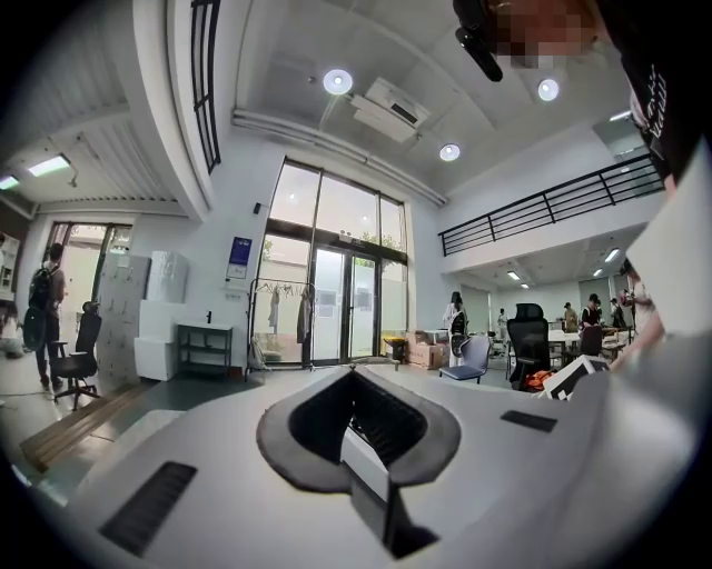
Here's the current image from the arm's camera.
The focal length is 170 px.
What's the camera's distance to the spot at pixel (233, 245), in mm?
2272 mm
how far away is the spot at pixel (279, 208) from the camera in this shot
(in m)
2.920 m
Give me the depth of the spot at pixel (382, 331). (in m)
3.616 m
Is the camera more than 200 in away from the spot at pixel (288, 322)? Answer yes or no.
no
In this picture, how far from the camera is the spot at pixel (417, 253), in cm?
410.9 cm
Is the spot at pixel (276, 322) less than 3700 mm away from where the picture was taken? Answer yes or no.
yes
